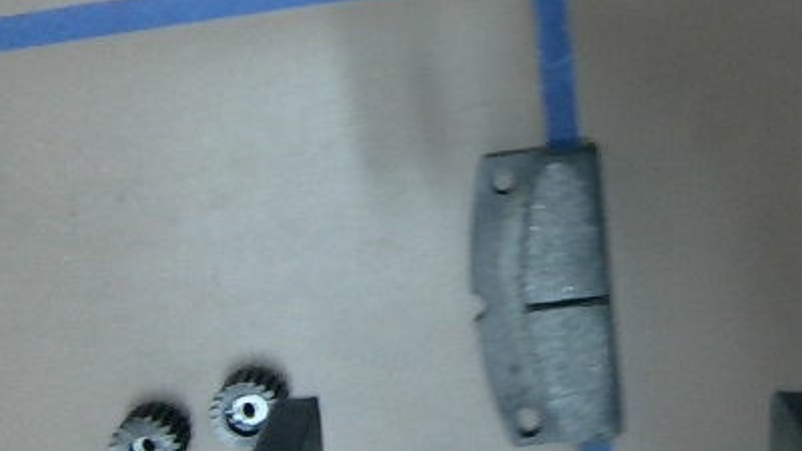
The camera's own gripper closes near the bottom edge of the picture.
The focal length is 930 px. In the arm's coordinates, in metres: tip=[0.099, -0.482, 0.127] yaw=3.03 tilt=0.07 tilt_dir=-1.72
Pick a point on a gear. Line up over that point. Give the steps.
Gear: at (151, 439)
Where the gripper would land: (515, 275)
Offset right in the picture ≈ -0.109 m
Offset up in the picture ≈ -0.048 m
Picture right, in the arm's axes = (cos(yaw), sin(yaw)) = (cos(3.03), sin(3.03)) = (-0.994, 0.111)
Picture up, in the arm's axes = (-sin(yaw), cos(yaw)) = (-0.111, -0.994)
Move = offset right * picture right + offset up * picture up = -0.109 * (-0.994, 0.111) + (-0.048) * (-0.111, -0.994) = (0.114, 0.036) m
Goal = tip + move = (0.099, -0.482) + (0.114, 0.036) = (0.213, -0.446) m
Distance to move = sqrt(0.114^2 + 0.036^2) = 0.120 m
Lined up already (within 0.02 m)? 0.120 >= 0.02, so no
